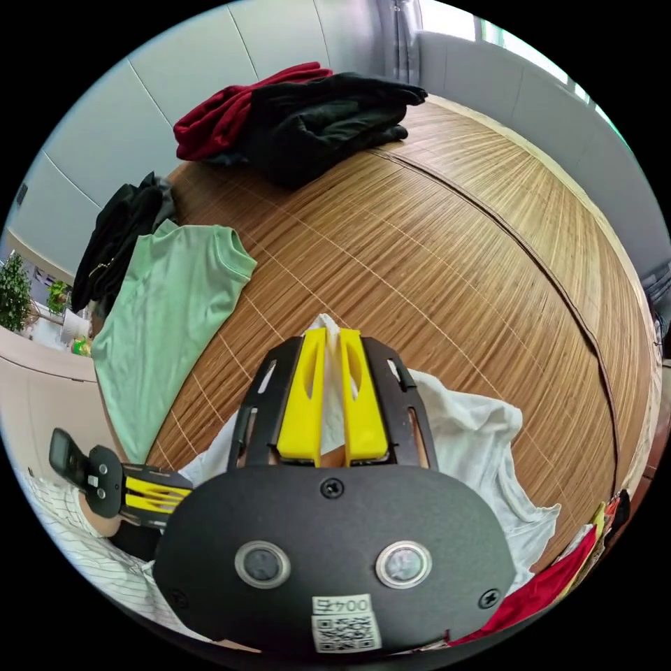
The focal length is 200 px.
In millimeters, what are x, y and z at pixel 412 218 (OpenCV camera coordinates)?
(118, -177, 241)

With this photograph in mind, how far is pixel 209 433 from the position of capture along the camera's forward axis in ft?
0.709

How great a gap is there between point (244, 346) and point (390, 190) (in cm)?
32.6

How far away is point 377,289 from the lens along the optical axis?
22.5cm

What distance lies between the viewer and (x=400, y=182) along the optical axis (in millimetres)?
261

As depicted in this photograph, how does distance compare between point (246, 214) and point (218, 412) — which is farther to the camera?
point (246, 214)

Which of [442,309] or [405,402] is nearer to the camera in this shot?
[405,402]

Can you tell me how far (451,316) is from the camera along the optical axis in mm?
206

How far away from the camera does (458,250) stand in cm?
22.1

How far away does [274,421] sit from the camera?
0.067 metres

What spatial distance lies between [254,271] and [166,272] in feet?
0.621

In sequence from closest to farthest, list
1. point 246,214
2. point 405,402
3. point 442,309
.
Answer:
point 405,402 < point 442,309 < point 246,214

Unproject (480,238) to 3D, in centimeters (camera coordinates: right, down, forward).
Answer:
(22.4, -15.1, 22.0)

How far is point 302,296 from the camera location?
9.31 inches

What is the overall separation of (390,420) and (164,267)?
1.385 feet

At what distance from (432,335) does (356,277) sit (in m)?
0.113

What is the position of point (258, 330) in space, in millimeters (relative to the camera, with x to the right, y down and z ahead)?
(-92, -11, 235)

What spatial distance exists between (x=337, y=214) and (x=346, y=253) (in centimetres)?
7.8

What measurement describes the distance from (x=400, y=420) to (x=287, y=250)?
25.9 cm

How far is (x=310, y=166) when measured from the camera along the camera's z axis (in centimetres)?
23.8

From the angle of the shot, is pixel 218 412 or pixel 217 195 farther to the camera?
pixel 217 195

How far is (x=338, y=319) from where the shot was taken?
223mm

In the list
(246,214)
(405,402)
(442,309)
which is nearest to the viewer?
(405,402)
